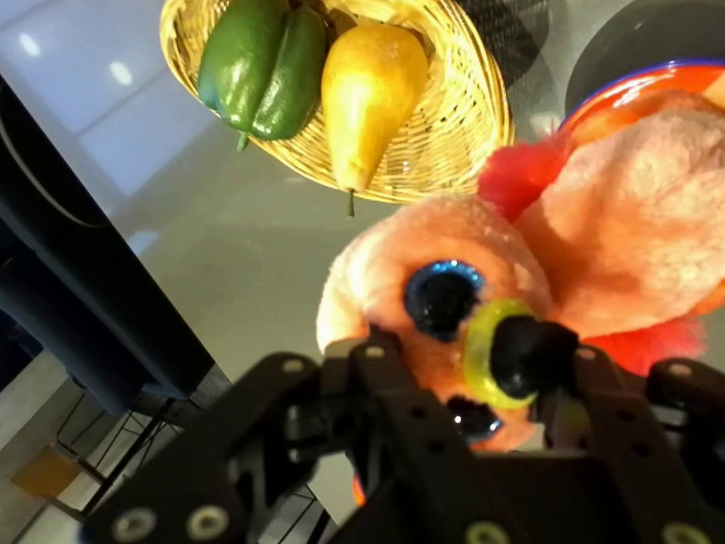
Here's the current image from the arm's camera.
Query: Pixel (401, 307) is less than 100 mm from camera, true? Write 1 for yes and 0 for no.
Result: 0
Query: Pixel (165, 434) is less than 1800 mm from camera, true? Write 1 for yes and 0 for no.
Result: 0
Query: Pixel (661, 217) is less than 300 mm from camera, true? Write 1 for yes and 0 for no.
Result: 1
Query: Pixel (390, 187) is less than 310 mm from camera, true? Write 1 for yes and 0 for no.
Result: 0
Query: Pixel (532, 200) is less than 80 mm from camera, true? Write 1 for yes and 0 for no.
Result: 0
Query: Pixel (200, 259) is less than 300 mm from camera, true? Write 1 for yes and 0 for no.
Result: 0
